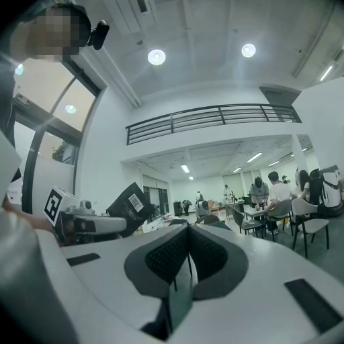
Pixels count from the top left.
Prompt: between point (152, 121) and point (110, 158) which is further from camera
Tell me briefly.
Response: My answer is point (152, 121).

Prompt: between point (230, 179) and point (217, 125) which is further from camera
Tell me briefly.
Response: My answer is point (230, 179).

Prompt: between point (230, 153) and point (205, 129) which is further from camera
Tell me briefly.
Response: My answer is point (230, 153).

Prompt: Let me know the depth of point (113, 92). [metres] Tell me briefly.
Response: Its depth is about 2.96 meters.

